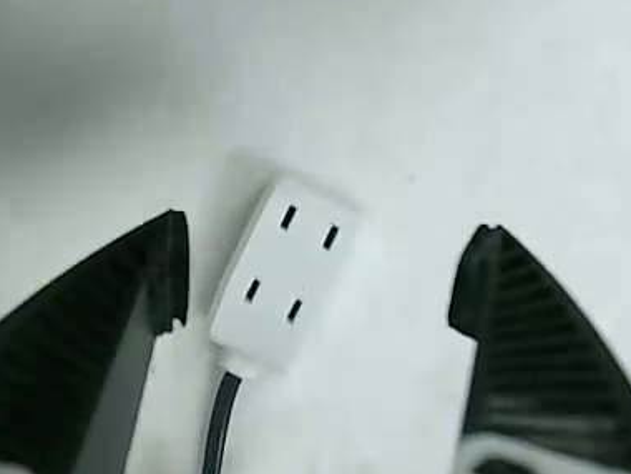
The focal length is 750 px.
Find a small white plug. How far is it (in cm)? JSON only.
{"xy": [298, 240], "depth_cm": 22.8}
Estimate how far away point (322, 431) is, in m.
0.229
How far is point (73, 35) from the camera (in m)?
0.253
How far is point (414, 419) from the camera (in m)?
0.224
